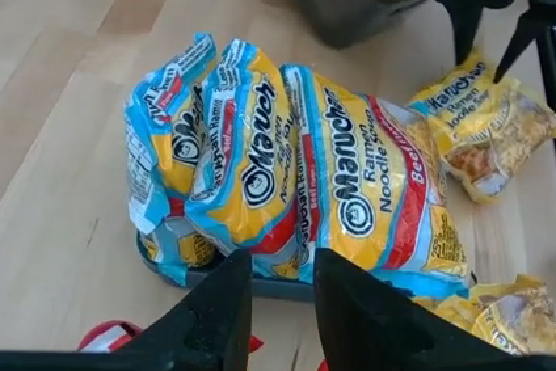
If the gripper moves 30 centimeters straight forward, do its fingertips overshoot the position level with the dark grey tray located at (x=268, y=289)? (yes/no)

yes

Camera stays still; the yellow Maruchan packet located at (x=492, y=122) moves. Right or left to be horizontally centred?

left

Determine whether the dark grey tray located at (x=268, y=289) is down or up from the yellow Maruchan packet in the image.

down

